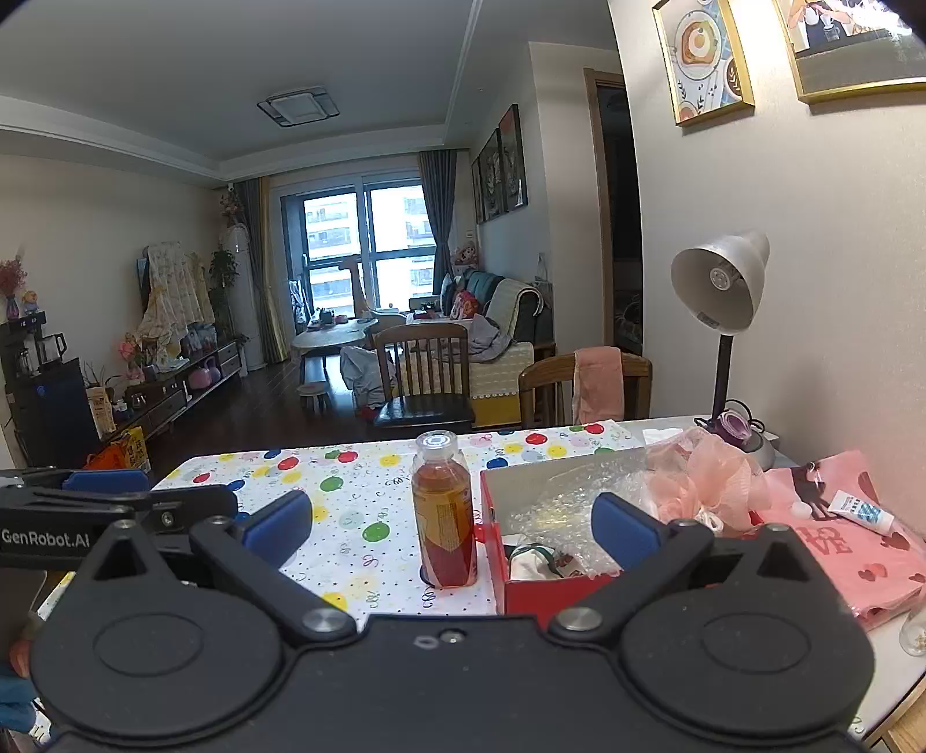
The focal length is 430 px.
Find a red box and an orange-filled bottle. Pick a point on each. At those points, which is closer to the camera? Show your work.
Red box: at (513, 487), depth: about 53.5 cm
Orange-filled bottle: at (441, 492), depth: about 43.5 cm
Comparison: 43.5 < 53.5
Closer to the camera: orange-filled bottle
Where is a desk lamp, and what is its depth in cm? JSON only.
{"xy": [718, 278], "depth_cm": 50.4}
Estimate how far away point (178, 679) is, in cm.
3.6
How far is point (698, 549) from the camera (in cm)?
7.3
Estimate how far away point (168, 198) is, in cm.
321.1
